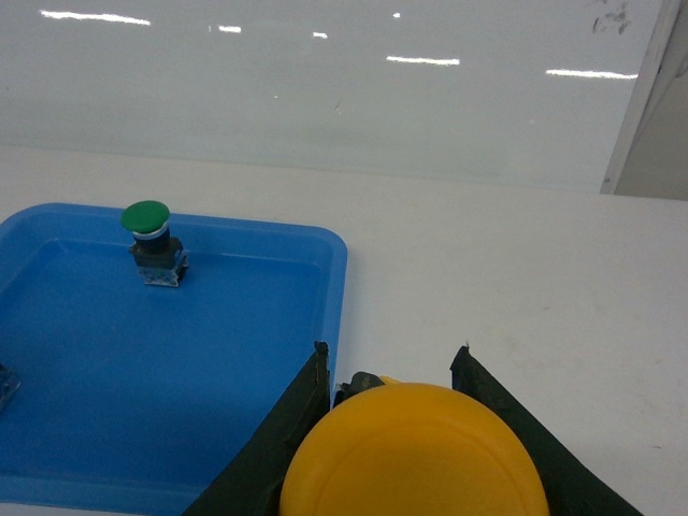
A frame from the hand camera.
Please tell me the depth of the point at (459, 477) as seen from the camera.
About 0.06 m
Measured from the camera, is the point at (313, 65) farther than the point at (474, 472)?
Yes
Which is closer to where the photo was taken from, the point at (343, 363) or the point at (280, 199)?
The point at (343, 363)
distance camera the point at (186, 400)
About 0.32 m
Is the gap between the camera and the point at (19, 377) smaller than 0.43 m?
Yes
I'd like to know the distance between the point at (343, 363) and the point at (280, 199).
About 0.23 m
